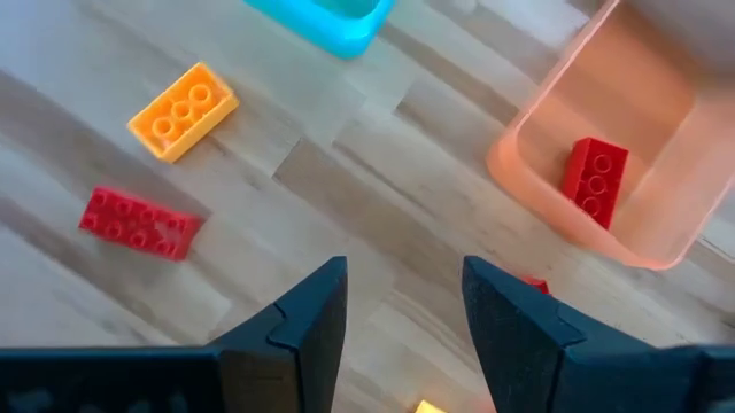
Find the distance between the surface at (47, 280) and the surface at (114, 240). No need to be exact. Around 6 cm, point to point.
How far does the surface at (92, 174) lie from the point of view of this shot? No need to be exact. Depth: 26 cm.
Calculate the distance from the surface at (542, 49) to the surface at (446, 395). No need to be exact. Around 28 cm.
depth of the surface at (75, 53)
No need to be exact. Roughly 26 cm from the viewpoint.
